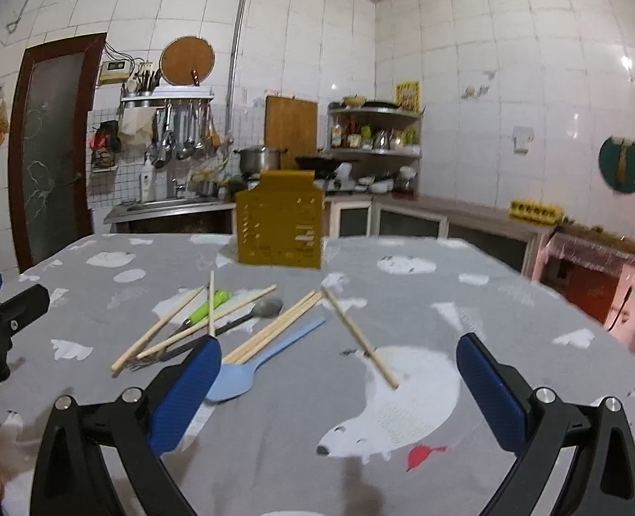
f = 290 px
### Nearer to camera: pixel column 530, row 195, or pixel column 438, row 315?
pixel column 438, row 315

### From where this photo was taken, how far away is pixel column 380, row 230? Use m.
1.81 m

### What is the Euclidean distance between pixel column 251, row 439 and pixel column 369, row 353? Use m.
0.14 m

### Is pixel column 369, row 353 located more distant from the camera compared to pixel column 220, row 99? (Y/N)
N

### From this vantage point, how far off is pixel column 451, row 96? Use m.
1.69 m

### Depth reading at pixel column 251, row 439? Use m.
0.17 m

